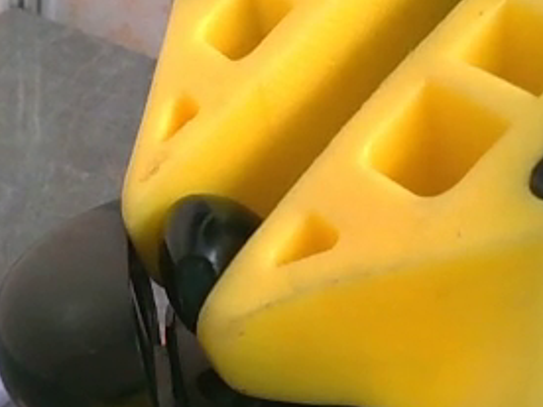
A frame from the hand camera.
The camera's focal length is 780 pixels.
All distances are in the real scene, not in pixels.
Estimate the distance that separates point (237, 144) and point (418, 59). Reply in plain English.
Close to 0.9 inches.
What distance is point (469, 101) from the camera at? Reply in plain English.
2.8 inches from the camera.
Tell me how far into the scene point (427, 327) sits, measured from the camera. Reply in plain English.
Somewhere near 2.8 inches.
